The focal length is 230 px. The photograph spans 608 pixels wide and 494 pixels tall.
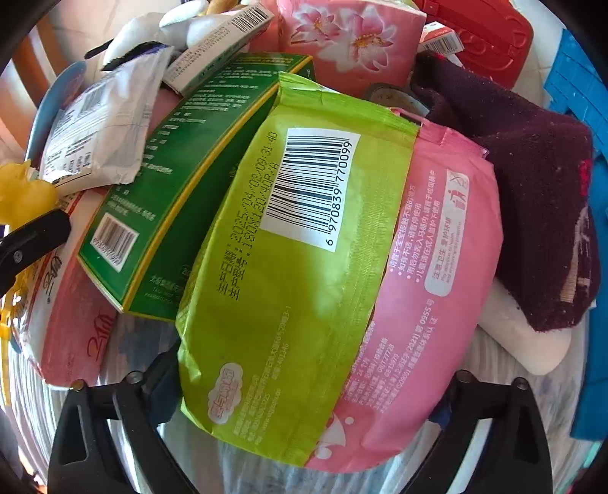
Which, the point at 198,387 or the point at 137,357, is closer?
the point at 198,387

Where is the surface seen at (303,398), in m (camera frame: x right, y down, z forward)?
(0.001, 0.045, 0.067)

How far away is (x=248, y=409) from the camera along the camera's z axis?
68 mm

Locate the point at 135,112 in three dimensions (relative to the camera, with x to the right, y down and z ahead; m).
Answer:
(-0.069, -0.061, 0.066)

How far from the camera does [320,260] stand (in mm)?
68

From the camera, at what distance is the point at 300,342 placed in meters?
0.068

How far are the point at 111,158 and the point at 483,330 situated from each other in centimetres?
21.5

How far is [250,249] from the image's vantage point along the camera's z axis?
0.070 metres

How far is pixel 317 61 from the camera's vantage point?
101 millimetres

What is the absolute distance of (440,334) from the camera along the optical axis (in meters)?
0.060

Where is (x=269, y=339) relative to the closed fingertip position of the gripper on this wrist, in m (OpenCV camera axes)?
(-0.010, -0.012, -0.060)

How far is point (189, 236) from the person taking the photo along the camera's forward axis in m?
0.076

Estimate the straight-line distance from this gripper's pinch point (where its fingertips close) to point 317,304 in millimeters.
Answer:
65

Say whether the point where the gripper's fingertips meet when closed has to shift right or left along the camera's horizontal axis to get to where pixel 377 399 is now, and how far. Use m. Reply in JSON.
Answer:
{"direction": "right", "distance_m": 0.024}

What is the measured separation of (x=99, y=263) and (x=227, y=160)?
0.201ft

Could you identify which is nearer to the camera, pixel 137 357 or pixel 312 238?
pixel 312 238

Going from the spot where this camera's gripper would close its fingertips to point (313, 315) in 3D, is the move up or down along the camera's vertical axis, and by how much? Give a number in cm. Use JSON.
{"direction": "up", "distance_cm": 2.0}

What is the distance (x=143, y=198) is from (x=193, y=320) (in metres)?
0.046

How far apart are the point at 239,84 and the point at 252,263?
8.0 cm

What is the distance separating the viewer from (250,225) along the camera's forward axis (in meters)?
0.070

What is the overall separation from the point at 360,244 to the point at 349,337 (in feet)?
0.090

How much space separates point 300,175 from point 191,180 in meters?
0.035

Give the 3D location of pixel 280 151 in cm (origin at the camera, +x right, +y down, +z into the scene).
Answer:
(-0.6, -3.5, 7.1)

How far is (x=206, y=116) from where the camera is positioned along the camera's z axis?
76 mm
